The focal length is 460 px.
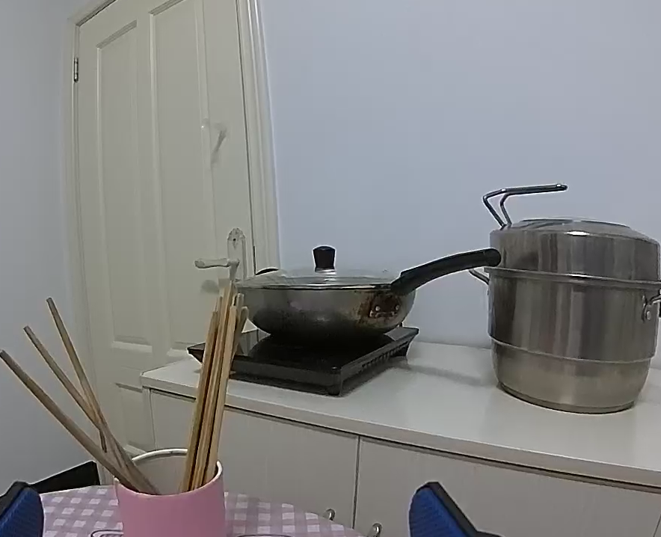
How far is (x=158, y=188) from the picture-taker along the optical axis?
135.4 cm

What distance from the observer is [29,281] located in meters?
1.448

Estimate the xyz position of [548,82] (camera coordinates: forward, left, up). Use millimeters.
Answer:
(824, -460, 392)

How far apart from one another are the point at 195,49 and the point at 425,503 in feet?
4.640

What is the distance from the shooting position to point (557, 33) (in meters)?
0.798

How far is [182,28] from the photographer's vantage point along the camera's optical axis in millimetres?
1266

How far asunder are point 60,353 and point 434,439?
1.579 m

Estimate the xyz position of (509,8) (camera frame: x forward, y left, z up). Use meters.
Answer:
(0.839, -0.414, 0.571)

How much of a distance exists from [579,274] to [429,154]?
1.678 ft

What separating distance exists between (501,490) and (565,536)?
0.095 meters

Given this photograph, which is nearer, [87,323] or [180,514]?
[180,514]

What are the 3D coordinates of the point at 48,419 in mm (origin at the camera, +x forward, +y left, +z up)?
(1468, 1075, -560)

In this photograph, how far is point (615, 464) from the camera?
1.217ft

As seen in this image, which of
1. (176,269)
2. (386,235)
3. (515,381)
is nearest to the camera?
(515,381)

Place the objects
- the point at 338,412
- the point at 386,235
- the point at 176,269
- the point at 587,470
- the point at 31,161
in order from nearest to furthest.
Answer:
1. the point at 587,470
2. the point at 338,412
3. the point at 386,235
4. the point at 176,269
5. the point at 31,161

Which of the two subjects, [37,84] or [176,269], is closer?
[176,269]

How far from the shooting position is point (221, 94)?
3.966 feet

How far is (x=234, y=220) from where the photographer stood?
3.976 ft

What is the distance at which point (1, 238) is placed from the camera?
1.356 meters

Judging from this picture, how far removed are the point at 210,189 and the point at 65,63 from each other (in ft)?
3.319

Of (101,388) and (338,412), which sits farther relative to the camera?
(101,388)

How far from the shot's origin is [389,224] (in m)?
1.015

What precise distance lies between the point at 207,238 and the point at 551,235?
0.952m
